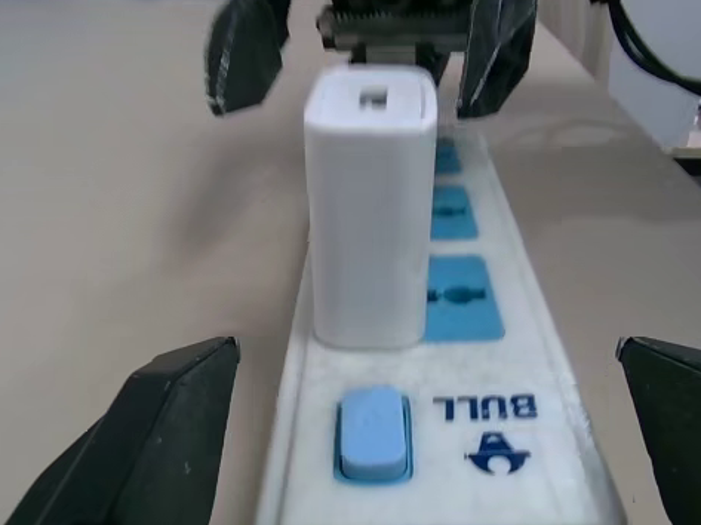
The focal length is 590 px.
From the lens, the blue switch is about 106 millimetres away.
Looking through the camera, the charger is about 110 millimetres away.
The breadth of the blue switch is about 13 millimetres.
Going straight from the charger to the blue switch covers 42 millimetres.
